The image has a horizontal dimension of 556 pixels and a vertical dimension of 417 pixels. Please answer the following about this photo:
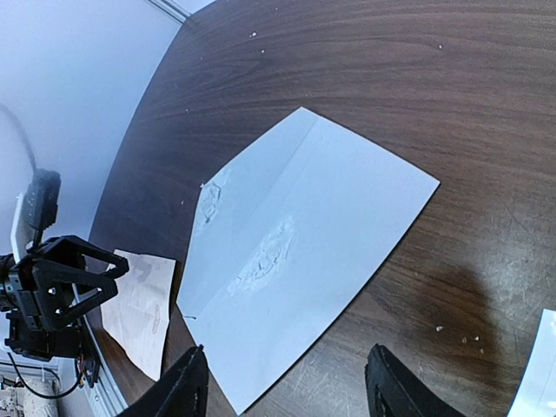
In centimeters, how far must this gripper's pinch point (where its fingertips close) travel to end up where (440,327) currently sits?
9.3

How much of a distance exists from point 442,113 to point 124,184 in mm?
494

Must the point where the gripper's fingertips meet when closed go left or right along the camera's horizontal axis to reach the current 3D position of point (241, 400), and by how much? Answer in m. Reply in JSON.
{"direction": "left", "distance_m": 0.034}

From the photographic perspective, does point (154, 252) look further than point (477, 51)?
Yes

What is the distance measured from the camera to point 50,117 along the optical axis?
1.566ft

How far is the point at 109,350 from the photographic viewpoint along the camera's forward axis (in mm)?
360

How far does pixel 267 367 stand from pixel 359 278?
93 mm

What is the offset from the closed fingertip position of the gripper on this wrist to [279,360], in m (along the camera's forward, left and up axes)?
(0.093, 0.004, -0.052)

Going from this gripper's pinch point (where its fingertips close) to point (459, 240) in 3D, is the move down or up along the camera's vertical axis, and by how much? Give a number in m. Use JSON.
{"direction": "up", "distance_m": 0.036}

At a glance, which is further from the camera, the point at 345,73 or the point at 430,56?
the point at 345,73

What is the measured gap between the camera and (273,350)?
7.49 inches

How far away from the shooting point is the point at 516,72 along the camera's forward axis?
5.35 inches

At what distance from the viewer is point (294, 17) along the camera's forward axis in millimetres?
303

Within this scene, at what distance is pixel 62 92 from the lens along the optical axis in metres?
0.485

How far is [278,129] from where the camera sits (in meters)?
0.237

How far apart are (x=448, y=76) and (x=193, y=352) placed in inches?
8.49

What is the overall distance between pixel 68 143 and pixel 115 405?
52.0cm

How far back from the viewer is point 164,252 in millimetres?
319

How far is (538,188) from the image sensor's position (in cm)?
11.8

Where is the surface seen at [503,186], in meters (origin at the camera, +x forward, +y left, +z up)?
(0.131, -0.122, 0.011)

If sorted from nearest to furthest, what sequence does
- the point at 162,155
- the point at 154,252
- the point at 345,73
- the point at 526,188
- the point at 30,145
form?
1. the point at 526,188
2. the point at 345,73
3. the point at 154,252
4. the point at 162,155
5. the point at 30,145

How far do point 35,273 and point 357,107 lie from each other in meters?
0.301

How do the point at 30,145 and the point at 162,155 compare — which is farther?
the point at 30,145

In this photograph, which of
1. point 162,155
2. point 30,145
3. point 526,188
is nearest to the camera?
point 526,188

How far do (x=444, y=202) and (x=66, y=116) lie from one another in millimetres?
690

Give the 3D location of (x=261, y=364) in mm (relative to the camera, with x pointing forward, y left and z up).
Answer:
(193, 15, -114)

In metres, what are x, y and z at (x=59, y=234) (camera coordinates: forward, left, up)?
(0.525, 0.496, -0.063)
